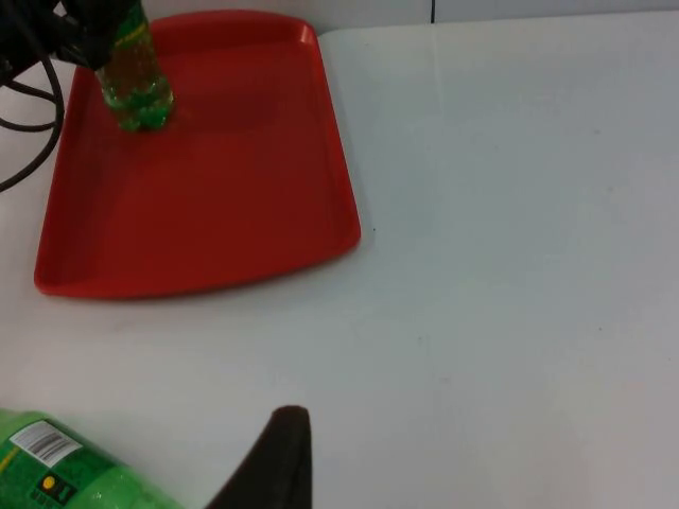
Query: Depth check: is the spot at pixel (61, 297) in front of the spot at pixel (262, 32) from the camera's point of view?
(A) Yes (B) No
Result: A
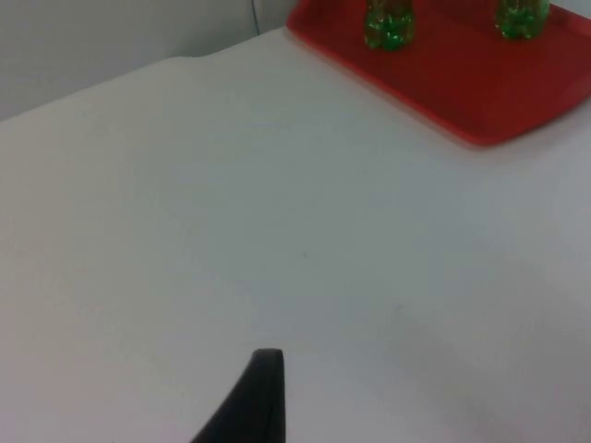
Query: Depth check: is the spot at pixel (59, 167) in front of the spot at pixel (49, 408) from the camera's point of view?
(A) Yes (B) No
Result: B
